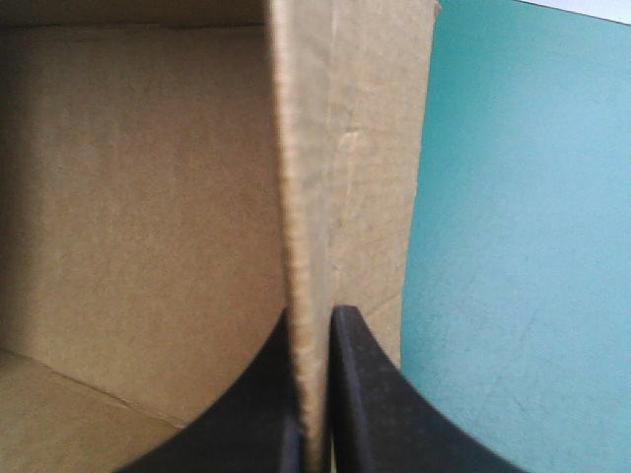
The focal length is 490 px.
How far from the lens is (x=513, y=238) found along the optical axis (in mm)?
373

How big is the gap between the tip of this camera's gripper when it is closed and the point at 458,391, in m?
0.244

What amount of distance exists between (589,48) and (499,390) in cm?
31.5

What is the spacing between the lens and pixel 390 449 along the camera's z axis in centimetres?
6.4

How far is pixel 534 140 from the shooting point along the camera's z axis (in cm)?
40.8

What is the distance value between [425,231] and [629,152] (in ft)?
0.562

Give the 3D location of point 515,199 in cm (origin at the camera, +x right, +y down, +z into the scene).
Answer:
(15.9, -1.1, 38.7)

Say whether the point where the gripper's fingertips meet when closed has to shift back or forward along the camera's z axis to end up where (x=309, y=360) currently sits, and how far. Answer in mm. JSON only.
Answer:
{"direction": "back", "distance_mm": 31}

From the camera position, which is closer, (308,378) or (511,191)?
(308,378)

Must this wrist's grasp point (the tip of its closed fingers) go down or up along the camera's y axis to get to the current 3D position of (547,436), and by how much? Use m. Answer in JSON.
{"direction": "down", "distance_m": 0.108}

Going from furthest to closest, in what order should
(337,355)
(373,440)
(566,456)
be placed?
(566,456), (337,355), (373,440)

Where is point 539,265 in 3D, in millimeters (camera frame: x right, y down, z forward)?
(165, 38, 359)

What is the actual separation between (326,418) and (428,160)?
1.151 feet

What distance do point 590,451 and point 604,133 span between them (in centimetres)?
24.2

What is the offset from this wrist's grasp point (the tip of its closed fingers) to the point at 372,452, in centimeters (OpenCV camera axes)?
(0.6, -0.1, -5.9)

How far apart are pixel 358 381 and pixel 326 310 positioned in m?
0.021

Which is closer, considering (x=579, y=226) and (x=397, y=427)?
(x=397, y=427)

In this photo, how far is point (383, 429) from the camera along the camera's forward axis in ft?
0.230

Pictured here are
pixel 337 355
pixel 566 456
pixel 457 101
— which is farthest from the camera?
pixel 457 101

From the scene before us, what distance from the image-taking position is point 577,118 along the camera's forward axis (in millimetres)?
410

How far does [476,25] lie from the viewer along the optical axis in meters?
0.478

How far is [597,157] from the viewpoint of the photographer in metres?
0.391

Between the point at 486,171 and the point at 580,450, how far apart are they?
20.8 centimetres

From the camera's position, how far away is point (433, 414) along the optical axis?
75 mm

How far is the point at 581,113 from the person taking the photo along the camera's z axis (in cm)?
41.1

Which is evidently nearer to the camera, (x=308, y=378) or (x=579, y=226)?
(x=308, y=378)

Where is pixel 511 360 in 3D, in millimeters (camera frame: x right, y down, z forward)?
(133, 99, 331)
